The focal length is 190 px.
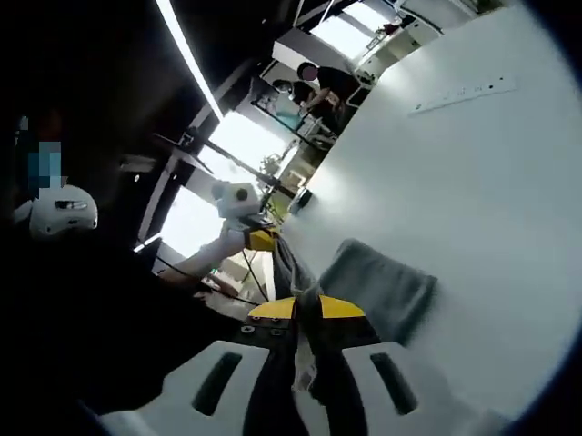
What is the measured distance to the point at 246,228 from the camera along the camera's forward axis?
0.312 m

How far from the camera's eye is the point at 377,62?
2125mm

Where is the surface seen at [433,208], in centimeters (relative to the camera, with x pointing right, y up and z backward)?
(16.1, 0.4, -19.8)

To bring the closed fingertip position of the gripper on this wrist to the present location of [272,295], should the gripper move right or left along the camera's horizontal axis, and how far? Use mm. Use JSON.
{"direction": "left", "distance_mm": 90}

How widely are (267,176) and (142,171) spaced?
3.020 m

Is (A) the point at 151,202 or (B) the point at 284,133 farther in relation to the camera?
(B) the point at 284,133

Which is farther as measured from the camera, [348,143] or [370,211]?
[348,143]

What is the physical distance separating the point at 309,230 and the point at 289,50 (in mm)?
4401

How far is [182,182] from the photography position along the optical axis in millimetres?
4008

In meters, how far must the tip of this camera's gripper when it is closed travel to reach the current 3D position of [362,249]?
0.150

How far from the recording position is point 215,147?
0.923 meters

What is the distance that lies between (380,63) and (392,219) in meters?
3.137

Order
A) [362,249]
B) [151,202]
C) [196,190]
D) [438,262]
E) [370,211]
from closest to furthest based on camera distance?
[438,262] < [362,249] < [370,211] < [151,202] < [196,190]

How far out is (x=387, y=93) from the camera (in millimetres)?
568

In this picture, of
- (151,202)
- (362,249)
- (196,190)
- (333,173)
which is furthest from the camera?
(196,190)

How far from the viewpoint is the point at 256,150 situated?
14.464ft

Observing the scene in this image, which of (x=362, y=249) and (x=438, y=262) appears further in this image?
(x=362, y=249)

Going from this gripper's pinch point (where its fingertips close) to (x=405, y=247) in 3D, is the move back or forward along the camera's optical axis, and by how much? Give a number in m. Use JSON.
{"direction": "forward", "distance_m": 0.081}

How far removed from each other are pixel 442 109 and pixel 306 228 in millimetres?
448

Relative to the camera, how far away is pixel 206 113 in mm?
3330

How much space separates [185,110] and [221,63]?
1074 mm

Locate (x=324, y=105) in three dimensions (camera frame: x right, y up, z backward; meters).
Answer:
(0.284, 1.356, -2.189)

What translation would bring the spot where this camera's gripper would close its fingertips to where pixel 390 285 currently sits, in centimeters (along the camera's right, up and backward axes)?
(8.7, -2.7, -6.0)

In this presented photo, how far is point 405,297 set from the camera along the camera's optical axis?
161mm

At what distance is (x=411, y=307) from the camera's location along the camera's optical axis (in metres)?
0.147

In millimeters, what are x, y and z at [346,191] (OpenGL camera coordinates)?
(105, 49, -451)

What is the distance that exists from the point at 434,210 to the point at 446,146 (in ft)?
0.370
